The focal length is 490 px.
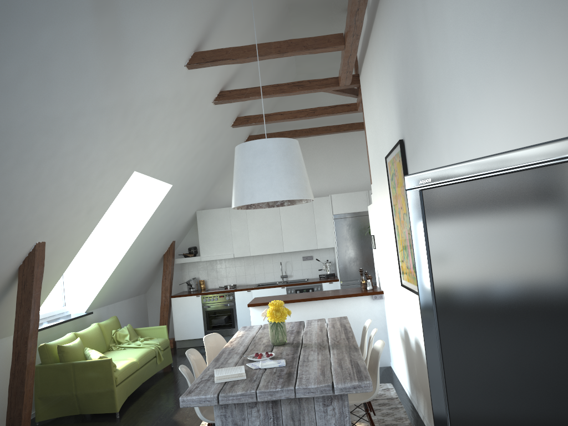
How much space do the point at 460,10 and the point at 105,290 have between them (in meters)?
6.26

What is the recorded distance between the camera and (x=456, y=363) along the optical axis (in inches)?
34.4

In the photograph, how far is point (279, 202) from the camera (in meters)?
4.46

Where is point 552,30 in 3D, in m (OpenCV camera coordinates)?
(0.77, -0.52, 1.41)

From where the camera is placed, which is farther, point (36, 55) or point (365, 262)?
point (365, 262)

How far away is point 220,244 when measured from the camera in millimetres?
8800

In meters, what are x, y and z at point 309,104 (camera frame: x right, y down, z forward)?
(0.48, -2.06, 9.29)

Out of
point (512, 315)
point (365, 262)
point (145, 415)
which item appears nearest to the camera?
point (512, 315)

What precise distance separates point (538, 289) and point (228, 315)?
7.99m

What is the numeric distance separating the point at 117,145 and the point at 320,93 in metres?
5.35

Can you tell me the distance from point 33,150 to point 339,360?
268 cm

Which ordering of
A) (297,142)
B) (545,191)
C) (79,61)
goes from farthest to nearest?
(297,142), (79,61), (545,191)

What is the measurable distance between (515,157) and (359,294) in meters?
5.40

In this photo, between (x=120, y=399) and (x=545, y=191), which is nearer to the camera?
(x=545, y=191)

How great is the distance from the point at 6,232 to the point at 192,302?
15.7ft

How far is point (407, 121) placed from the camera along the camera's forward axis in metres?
3.53

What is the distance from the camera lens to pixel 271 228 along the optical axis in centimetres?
875

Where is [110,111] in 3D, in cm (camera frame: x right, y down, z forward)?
(-150, -87, 423)

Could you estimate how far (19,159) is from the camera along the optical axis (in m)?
3.54

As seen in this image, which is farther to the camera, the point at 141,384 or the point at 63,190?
the point at 141,384

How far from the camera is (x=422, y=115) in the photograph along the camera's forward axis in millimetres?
3062

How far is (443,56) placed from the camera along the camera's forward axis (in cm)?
249

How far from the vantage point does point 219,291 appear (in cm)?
847
